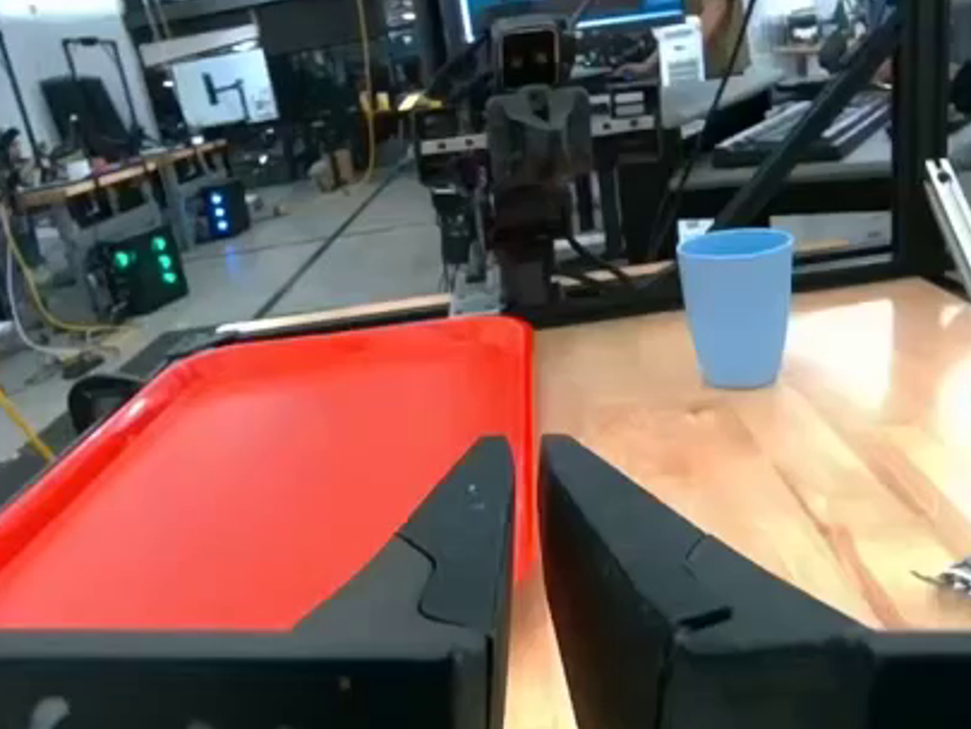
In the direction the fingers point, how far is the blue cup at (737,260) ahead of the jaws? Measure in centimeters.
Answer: 40.2 cm.
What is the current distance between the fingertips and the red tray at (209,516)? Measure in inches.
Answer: 17.1 in.
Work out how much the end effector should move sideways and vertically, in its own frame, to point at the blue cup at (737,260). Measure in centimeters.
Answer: 17.5 cm to the right, 6.4 cm down.
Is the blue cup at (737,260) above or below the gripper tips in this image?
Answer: Above.
